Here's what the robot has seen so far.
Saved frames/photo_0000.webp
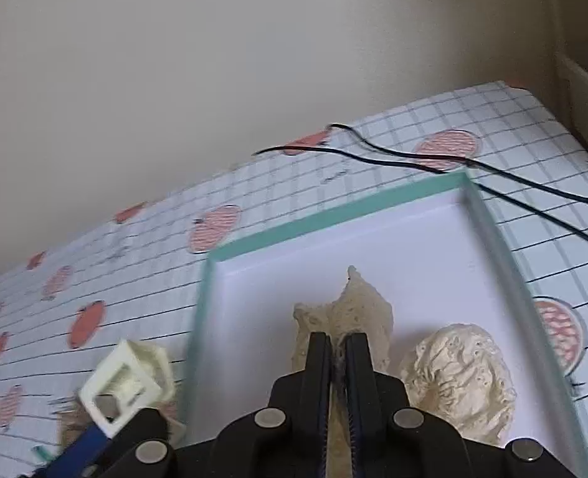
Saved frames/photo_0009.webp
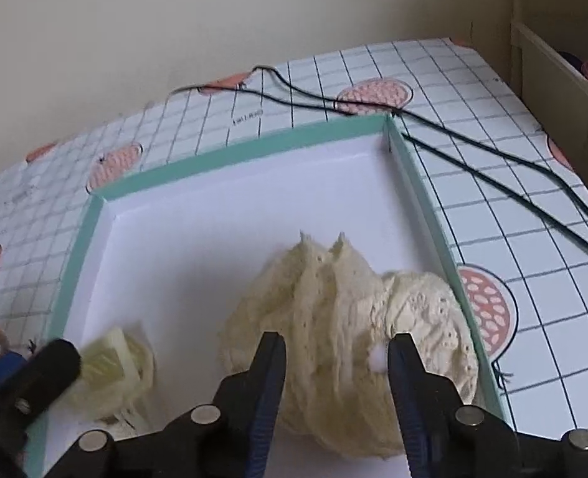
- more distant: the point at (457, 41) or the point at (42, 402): point at (457, 41)
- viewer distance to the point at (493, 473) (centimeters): 5
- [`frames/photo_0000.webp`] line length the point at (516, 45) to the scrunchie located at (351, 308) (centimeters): 45
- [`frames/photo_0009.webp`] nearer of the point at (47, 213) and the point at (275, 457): point at (275, 457)
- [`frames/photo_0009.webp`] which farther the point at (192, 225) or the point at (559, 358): point at (192, 225)
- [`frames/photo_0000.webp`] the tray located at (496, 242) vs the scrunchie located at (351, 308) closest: scrunchie
